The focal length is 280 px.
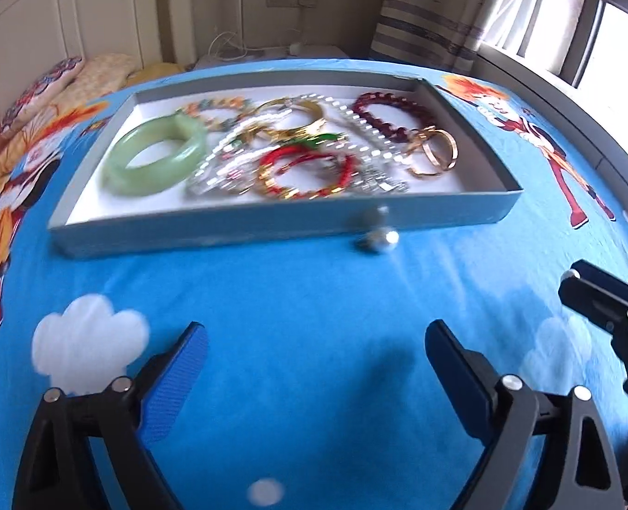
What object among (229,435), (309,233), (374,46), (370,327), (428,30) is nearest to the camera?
(229,435)

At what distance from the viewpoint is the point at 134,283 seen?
130mm

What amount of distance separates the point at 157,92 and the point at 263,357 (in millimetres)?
250

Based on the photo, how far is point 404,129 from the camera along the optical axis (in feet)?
0.660

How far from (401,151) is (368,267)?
0.345 ft

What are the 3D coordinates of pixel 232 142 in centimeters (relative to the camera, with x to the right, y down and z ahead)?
(-5.7, -7.9, 18.4)

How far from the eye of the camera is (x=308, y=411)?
104 mm

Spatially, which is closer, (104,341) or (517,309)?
(104,341)

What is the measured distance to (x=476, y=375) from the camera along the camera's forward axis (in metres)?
0.072

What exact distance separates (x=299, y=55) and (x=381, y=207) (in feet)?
2.854

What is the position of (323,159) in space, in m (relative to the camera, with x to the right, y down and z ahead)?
(0.006, -0.065, 0.185)

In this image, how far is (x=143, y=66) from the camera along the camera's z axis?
71.9cm

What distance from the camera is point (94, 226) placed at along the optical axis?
0.113m

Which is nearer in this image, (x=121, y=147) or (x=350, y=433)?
(x=350, y=433)

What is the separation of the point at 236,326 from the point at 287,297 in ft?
0.091

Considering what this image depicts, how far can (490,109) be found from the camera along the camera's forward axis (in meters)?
0.296

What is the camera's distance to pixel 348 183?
0.165 metres

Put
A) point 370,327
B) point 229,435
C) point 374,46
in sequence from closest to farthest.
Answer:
1. point 229,435
2. point 370,327
3. point 374,46

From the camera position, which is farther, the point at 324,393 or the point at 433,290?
the point at 433,290

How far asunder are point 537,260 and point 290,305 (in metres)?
0.171

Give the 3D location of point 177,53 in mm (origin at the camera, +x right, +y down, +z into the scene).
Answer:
(-481, -697, 720)

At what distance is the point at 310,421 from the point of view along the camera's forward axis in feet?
0.335

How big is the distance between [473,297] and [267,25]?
105.9 cm
